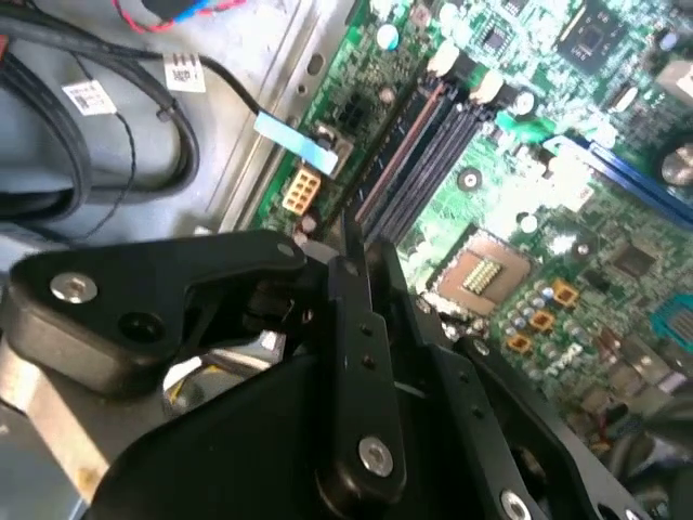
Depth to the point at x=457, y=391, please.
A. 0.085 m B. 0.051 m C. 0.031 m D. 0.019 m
A. 0.085 m
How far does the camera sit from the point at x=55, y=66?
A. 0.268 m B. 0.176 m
B. 0.176 m
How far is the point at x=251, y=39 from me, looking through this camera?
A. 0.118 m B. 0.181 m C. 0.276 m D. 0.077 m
B. 0.181 m
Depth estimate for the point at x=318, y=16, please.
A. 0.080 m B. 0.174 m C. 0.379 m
B. 0.174 m
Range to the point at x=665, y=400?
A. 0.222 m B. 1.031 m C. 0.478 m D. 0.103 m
A. 0.222 m
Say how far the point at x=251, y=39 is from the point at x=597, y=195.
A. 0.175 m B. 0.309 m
A. 0.175 m
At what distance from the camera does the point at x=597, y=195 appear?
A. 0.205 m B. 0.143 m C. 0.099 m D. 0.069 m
A. 0.205 m
